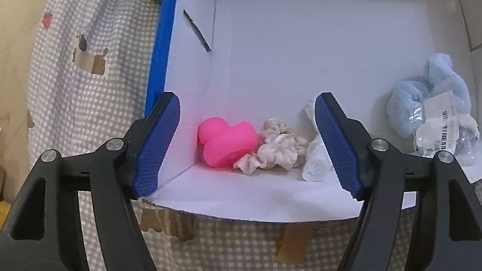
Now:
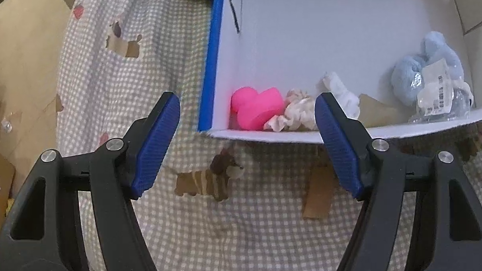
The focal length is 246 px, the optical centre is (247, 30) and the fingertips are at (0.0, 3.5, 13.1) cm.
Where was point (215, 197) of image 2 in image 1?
[180, 238]
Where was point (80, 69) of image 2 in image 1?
[46, 85]
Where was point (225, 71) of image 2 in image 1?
[190, 97]
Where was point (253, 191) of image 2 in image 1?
[222, 231]
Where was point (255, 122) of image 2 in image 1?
[223, 161]
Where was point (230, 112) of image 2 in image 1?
[196, 145]
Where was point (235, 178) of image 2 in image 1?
[202, 218]
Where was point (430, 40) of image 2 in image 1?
[435, 65]
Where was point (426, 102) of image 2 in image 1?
[426, 140]
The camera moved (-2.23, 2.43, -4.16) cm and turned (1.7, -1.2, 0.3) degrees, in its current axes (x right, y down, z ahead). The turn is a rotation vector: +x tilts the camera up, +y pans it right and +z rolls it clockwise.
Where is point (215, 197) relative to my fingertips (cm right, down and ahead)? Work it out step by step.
In image 1: (180, 238)
Lens distortion: too large to triangulate
Depth ≈ 17.5 cm
Right of the camera ≈ -2.7 cm
Down from the camera ≈ 14.5 cm
From the fingertips = (right, down, depth) - fingertips = (-2.7, 14.5, 17.5) - (0.0, 3.5, 13.1) = (-2.7, 11.0, 4.4) cm
Between the fingers? no
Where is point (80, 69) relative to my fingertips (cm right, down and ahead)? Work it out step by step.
In image 1: (46, 85)
Lens distortion: too large to triangulate
Depth ≈ 26.2 cm
Right of the camera ≈ -21.6 cm
Down from the camera ≈ 5.1 cm
From the fingertips = (right, down, depth) - fingertips = (-21.6, 5.1, 26.2) - (0.0, 3.5, 13.1) = (-21.6, 1.6, 13.1) cm
Between the fingers? no
